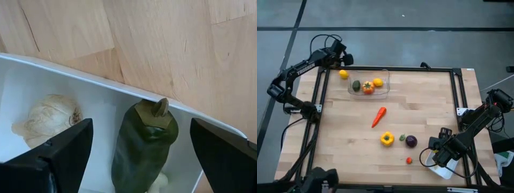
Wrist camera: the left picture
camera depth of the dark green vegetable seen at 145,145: 12 centimetres
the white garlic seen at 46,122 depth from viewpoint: 12 centimetres
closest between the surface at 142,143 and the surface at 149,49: the surface at 142,143
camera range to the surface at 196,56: 17 centimetres
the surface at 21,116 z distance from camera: 17 centimetres
